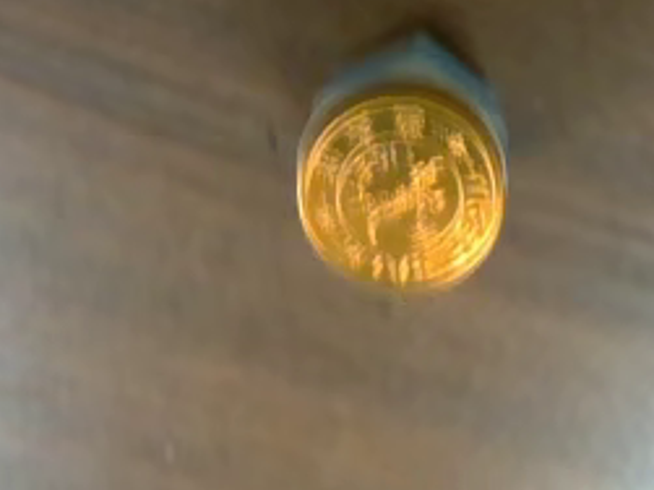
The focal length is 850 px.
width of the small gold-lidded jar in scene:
3.8 centimeters
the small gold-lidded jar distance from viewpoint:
15.5 centimeters
